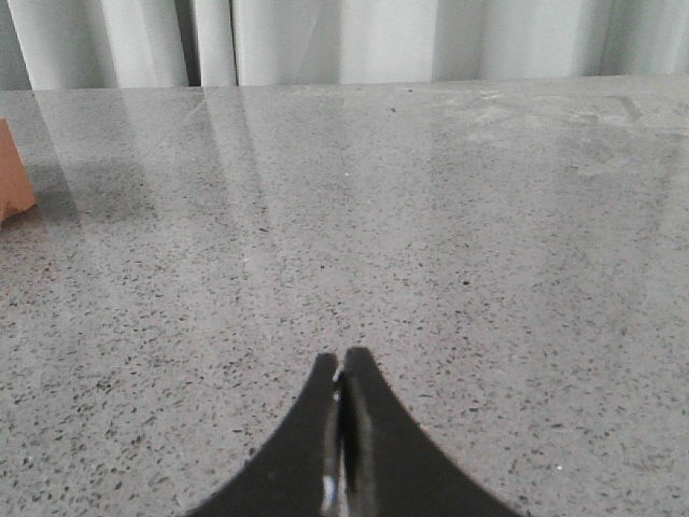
Query: If you measured straight from the spot at <56, 69> to the spot at <390, 343> with a ruler, what would you get?
A. 35cm
B. 61cm
Result: B. 61cm
Query: How far is the spot at <136, 287> away from the spot at <135, 409>?
A. 9cm
B. 14cm
Result: A. 9cm
Query: the depth at the spot at <328, 449>?
A. 8cm
B. 4cm
Result: A. 8cm
Query: What's the camera depth reading for the spot at <135, 409>?
A. 20cm
B. 84cm
C. 41cm
D. 172cm
Result: A. 20cm
Query: Find the depth of the spot at <309, 212>.
A. 119cm
B. 34cm
C. 78cm
D. 52cm
Result: B. 34cm
Query: Estimate the distance from the camera to the spot at <136, 287>.
A. 19cm
B. 40cm
C. 27cm
Result: C. 27cm
Query: how much further back is the spot at <56, 69> compared to the spot at <317, 211>
A. 17cm
B. 31cm
Result: B. 31cm
Query: Can you measure the spot at <328, 449> to the spot at <317, 211>?
A. 27cm
B. 56cm
Result: A. 27cm
